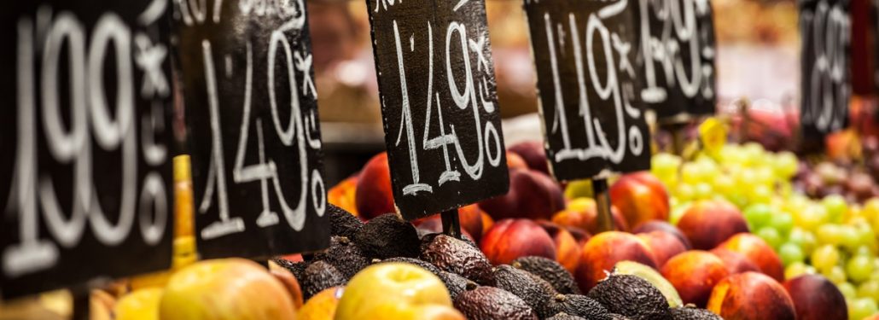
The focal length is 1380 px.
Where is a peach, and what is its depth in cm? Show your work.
Location: (610, 256)
Opposite edges: (574, 274), (646, 242)
Apparent size = √((646 − 574)² + (274 − 242)²) = 79 px
Real size ≈ 7.2 cm
Distance = focal length × real size ÷ apparent size = 1380 × 7.2 ÷ 79 = 125.8 cm
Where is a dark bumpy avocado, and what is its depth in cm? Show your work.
Location: (458, 258)
Opposite edges: (422, 242), (493, 276)
Apparent size = √((493 − 422)² + (276 − 242)²) = 79 px
Real size ≈ 6.4 cm
Distance = focal length × real size ÷ apparent size = 1380 × 6.4 ÷ 79 = 111.8 cm
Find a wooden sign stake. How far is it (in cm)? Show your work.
Location: (602, 205)
Opposite edges: (598, 178), (607, 230)
Apparent size = √((607 − 598)² + (230 − 178)²) = 53 px
Real size ≈ 5.2 cm
Distance = focal length × real size ÷ apparent size = 1380 × 5.2 ÷ 53 = 135.4 cm
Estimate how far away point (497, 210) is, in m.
1.37
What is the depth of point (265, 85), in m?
1.01
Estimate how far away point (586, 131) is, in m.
1.34
